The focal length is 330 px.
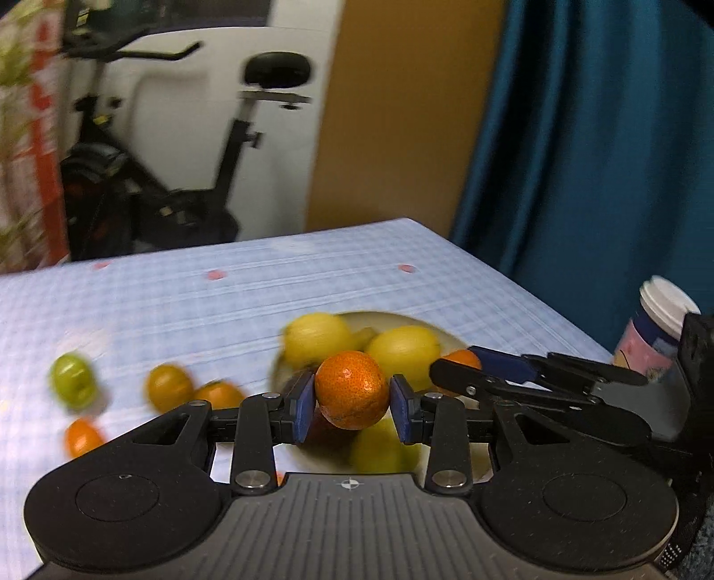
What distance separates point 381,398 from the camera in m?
0.135

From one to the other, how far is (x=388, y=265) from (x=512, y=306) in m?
0.199

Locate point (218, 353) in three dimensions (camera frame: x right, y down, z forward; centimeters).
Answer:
(-12.3, 4.9, 29.3)

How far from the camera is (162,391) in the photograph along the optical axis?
204mm

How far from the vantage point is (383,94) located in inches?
21.50

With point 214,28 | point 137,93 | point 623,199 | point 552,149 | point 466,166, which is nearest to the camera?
point 623,199

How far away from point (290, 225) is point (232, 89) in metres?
0.613

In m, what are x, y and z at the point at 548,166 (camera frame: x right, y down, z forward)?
(0.370, -0.254, 0.515)

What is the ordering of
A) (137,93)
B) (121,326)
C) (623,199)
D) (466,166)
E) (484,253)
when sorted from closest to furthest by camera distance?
(121,326), (623,199), (466,166), (484,253), (137,93)

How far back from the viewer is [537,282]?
54.9cm

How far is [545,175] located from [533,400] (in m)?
0.548

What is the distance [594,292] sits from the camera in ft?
1.454

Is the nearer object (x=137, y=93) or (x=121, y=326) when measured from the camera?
(x=121, y=326)

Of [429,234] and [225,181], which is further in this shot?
[225,181]

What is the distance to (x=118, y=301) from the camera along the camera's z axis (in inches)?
12.58

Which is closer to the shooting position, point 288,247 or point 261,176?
point 288,247

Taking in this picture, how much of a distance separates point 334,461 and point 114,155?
115.3cm

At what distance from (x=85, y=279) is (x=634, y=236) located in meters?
0.780

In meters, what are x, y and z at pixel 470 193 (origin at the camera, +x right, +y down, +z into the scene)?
(0.255, -0.232, 0.663)

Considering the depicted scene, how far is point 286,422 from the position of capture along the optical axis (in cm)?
9.6

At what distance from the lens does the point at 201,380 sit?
0.861 ft

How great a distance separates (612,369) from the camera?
0.590 ft

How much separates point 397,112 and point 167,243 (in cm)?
88.4
